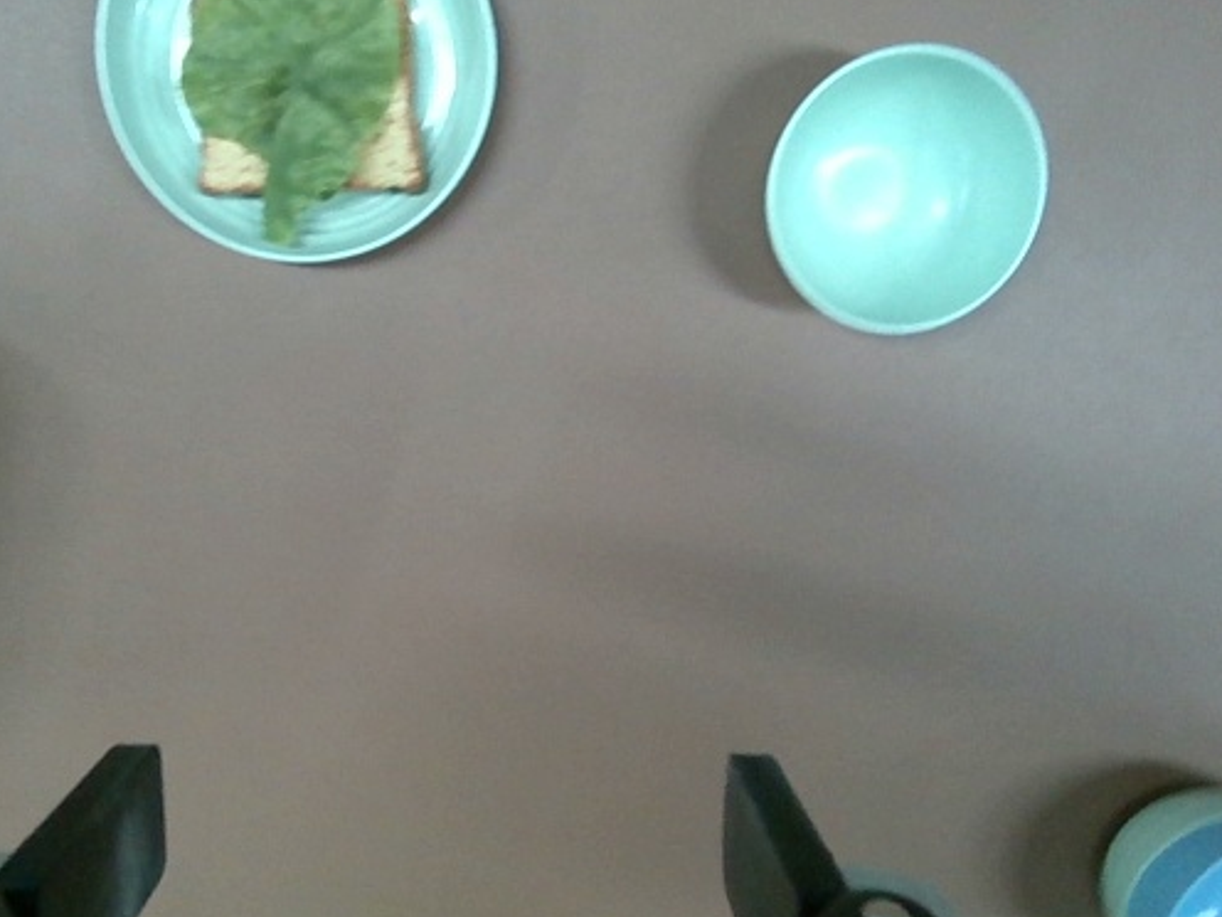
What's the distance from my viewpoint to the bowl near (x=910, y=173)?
49.8 centimeters

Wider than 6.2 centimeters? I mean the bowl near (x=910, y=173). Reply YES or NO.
YES

